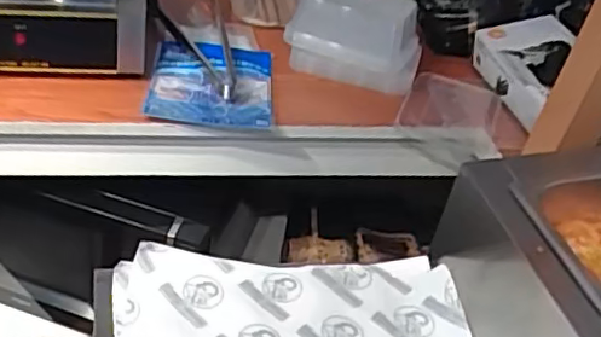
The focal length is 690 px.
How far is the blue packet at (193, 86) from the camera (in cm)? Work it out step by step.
Endpoints: (148, 81), (272, 92)
Physical span ≈ 16.6 cm
Span in the image = √((272 − 148)² + (92 − 81)²) = 124 px
Depth = focal length × physical span / span in the image = 690 × 16.6 / 124 = 92.4 cm
